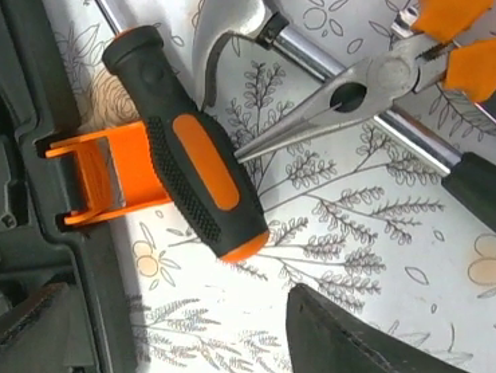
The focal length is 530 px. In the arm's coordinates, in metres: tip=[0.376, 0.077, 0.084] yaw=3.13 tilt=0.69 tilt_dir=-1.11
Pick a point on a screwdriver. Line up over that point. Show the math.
Screwdriver: pixel (208, 185)
Going straight down, the gripper lands at: (225, 246)
Gap right in the image ≈ -0.006 m
Gap up in the image ≈ 0.022 m
Image right, in the arm's axes = (cos(yaw), sin(yaw)) = (cos(3.13), sin(3.13)) = (-1.000, 0.012)
Image up, in the arm's axes = (-sin(yaw), cos(yaw)) = (-0.012, -1.000)
Move = gap right × image right + gap up × image up = -0.006 × (-1.000, 0.012) + 0.022 × (-0.012, -1.000) = (0.006, -0.022) m
Goal = tip + move = (0.376, 0.077) + (0.006, -0.022) = (0.382, 0.055) m
Length of the move = √(0.006² + (-0.022)²) = 0.023 m
Lined up before the move (within 0.02 m)? 0.023 ≥ 0.02, so no
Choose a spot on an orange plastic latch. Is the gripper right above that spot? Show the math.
Orange plastic latch: pixel (142, 189)
Going straight down, the gripper lands at: (225, 246)
Gap right in the image ≈ -0.045 m
Gap up in the image ≈ 0.013 m
Image right, in the arm's axes = (cos(yaw), sin(yaw)) = (cos(3.13), sin(3.13)) = (-1.000, 0.012)
Image up, in the arm's axes = (-sin(yaw), cos(yaw)) = (-0.012, -1.000)
Move = gap right × image right + gap up × image up = -0.045 × (-1.000, 0.012) + 0.013 × (-0.012, -1.000) = (0.045, -0.014) m
Goal = tip + move = (0.376, 0.077) + (0.045, -0.014) = (0.421, 0.063) m
Length of the move = √(0.045² + (-0.014)²) = 0.047 m
Lined up (within 0.02 m)? 0.047 ≥ 0.02, so no
